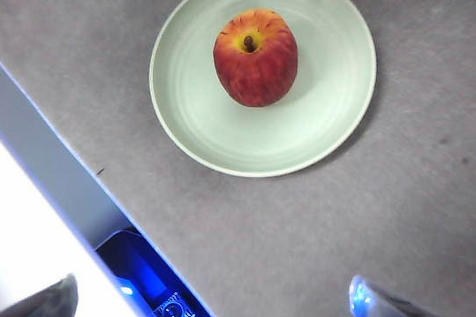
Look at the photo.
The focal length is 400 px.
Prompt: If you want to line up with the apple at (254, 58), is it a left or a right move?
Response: Right.

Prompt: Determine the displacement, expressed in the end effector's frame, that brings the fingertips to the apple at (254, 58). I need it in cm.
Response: Right: 3.0 centimetres, then up: 7.0 centimetres, then forward: 21.5 centimetres.

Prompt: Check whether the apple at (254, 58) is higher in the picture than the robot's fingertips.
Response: Yep.

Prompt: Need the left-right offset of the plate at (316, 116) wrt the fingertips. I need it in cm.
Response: Right: 9.2 centimetres.

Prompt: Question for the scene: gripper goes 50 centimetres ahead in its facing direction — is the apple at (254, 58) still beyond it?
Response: Nope.

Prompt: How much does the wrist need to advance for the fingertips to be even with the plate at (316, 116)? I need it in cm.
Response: 25.8 centimetres.

